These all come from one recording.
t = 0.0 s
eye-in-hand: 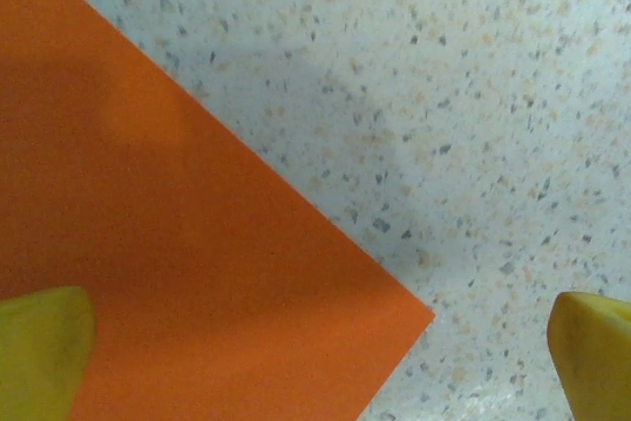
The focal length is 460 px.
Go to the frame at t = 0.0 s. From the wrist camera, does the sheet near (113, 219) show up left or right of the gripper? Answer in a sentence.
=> Compared with the jaws, the sheet near (113, 219) is off to the left.
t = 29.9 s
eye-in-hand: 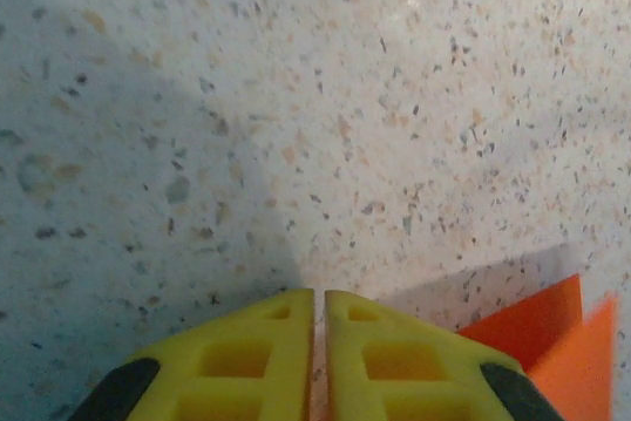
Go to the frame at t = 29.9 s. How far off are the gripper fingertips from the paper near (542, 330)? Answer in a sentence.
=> From the fingertips, the distance to the paper near (542, 330) comes to 3.1 in.
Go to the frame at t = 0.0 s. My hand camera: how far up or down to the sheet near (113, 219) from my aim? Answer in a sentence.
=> The gripper's vertical error to the sheet near (113, 219), expressed in its own frame, is 0.2 in up.
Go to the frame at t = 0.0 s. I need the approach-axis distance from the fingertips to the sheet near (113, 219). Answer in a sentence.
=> Looking down the gripper's axis, the fingertips are behind the sheet near (113, 219) by 1.0 in.
